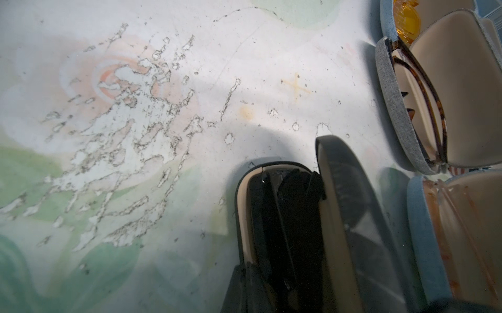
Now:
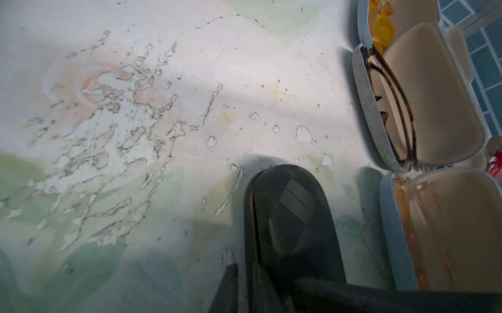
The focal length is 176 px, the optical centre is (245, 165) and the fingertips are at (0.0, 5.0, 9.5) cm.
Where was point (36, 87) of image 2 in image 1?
[54, 81]
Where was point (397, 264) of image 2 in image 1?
[428, 274]
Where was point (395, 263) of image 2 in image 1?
[425, 272]
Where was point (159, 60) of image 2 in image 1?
[176, 54]
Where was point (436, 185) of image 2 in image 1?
[471, 189]
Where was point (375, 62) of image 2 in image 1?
[399, 56]
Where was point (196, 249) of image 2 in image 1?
[214, 251]
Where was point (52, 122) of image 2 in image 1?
[69, 117]
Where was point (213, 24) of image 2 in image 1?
[231, 16]
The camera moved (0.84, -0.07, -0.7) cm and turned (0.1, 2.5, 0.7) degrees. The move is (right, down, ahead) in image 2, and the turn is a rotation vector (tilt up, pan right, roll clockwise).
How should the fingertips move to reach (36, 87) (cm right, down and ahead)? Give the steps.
Match in image 1: (54, 81)
Lens distortion: small
Without the rotation = (54, 81) rotated by (-0.1, -2.5, -0.7) degrees = (36, 80)
Parallax in y = 80 - 87 = -7 px, too small to triangulate
Depth by eye: about 9.8 cm
Right of the camera: about -11.6 cm
Down from the camera: about -4.2 cm
Offset = (right, down, depth) - fingertips = (-11.6, -4.2, 9.8) - (0.0, 5.0, 9.5) = (-11.6, -9.2, 0.3) cm
Between the fingers? no
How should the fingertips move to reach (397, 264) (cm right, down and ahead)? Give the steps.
Match in image 1: (428, 274)
Lens distortion: small
Without the rotation = (428, 274) rotated by (-0.1, -2.5, -0.7) degrees = (414, 268)
Parallax in x = 414 - 397 = 17 px
Pixels from centre = 414 - 245 = 169 px
Depth = (focal length * move right - pixels from centre * move ahead) / parallax = (176 * 0.84 - 169 * (-0.7)) / 17 = (147.84 - (-118.3)) / 17 = 266.14 / 17 = 15.7 cm
Right of the camera: about 13.6 cm
Down from the camera: about 8.3 cm
Offset = (right, down, depth) - fingertips = (13.6, 8.3, 15.7) - (0.0, 5.0, 9.5) = (13.6, 3.3, 6.2) cm
Between the fingers? no
